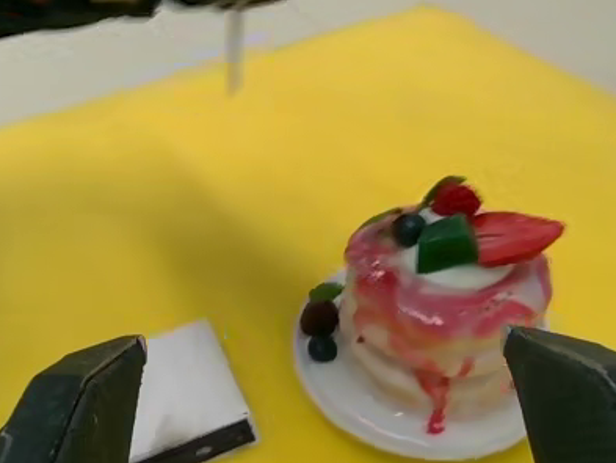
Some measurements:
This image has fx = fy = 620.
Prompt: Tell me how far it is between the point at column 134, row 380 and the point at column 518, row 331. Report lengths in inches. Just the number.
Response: 2.5

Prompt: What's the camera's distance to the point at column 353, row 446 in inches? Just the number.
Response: 10.0

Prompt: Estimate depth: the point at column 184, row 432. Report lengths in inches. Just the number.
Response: 10.0

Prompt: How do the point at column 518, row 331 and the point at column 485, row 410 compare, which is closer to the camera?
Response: point at column 518, row 331

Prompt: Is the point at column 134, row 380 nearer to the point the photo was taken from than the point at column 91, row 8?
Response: Yes

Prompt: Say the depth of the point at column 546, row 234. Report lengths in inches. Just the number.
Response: 9.0

